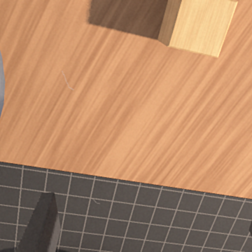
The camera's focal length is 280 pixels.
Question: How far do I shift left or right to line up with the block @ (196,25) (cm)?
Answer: right 2.3 cm

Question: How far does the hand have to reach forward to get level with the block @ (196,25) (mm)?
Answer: approx. 66 mm

